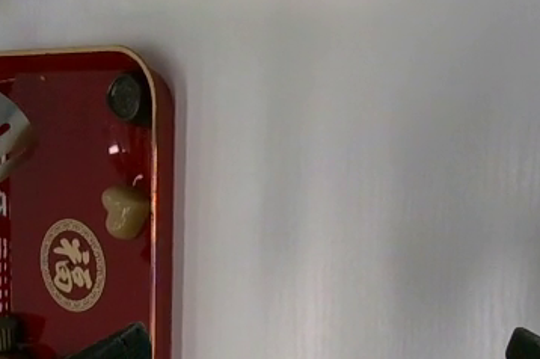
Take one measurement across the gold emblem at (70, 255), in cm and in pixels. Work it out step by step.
Real size ≈ 5.6 cm
Edge pixels: (63, 219), (82, 311)
Size in the image = sqrt((82 - 63)^2 + (311 - 219)^2) = 94 px
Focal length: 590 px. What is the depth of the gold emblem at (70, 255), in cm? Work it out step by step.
Distance = focal length * real size / size in the image = 590 * 5.6 / 94 = 35.1 cm
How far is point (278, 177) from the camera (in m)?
0.282
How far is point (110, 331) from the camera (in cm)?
34.2
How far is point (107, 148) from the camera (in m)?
0.327
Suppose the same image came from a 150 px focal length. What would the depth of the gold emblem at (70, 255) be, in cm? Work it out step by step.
Distance = focal length * real size / size in the image = 150 * 5.6 / 94 = 8.9 cm
